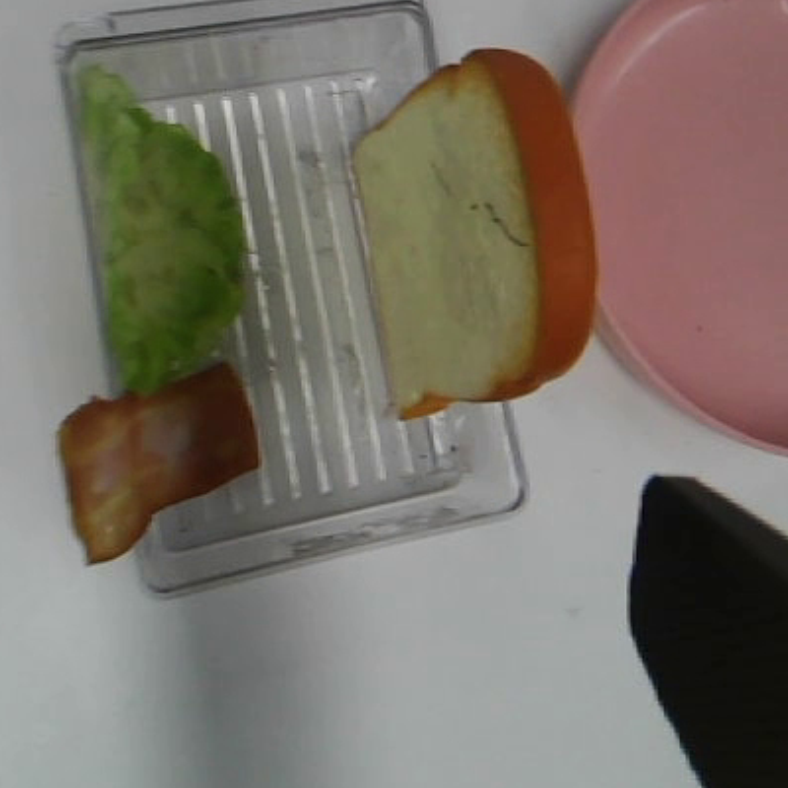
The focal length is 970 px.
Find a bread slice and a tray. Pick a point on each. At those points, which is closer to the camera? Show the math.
Bread slice: pixel (469, 174), depth ≈ 28.5 cm
Tray: pixel (282, 75), depth ≈ 39.3 cm
Compare the depths: 28.5 < 39.3
Closer: bread slice
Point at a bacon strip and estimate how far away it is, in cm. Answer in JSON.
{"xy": [111, 434], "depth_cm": 29.2}
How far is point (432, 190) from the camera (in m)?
0.313
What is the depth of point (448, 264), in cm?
30.7
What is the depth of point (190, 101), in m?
0.386
